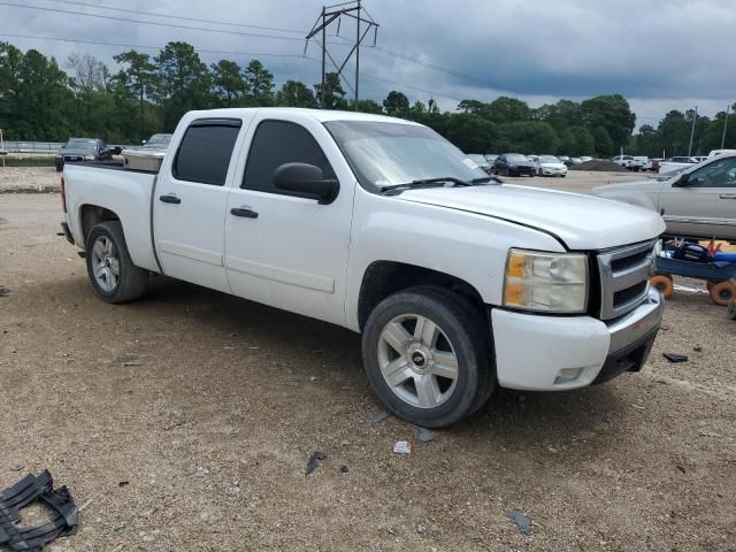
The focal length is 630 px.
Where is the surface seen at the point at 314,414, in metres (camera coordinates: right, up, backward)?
(-0.33, -0.85, -3.86)

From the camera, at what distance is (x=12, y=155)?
47.2 meters

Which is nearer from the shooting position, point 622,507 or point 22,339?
point 622,507

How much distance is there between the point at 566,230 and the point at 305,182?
1560 millimetres

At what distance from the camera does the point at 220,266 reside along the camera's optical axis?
4.73 metres

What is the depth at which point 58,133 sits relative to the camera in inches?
3088

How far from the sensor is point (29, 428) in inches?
140

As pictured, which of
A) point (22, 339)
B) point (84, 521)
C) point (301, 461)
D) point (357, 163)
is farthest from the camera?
point (22, 339)

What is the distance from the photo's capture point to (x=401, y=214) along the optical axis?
12.0ft

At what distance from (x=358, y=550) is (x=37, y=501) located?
1.50m

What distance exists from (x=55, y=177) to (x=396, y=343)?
26606 mm

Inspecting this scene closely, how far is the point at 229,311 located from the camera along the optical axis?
19.7ft

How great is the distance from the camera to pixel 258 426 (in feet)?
12.1

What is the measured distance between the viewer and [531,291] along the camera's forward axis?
10.4 ft

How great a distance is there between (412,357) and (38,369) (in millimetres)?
2708

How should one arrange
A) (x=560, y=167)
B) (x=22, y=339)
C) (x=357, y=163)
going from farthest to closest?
(x=560, y=167), (x=22, y=339), (x=357, y=163)

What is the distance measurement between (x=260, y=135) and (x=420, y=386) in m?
2.24

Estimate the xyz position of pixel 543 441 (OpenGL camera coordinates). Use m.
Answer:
(1.01, -0.95, -3.62)

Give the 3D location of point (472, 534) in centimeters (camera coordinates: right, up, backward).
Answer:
(46, -114, -278)

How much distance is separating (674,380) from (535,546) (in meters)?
2.46

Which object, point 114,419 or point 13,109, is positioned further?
point 13,109

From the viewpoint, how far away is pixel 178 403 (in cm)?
396

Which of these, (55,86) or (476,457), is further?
(55,86)
